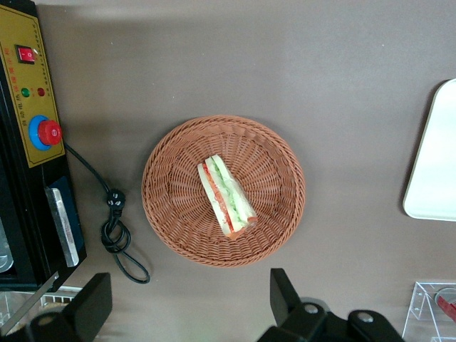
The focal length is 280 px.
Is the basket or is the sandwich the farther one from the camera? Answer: basket
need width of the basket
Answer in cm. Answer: 29.5
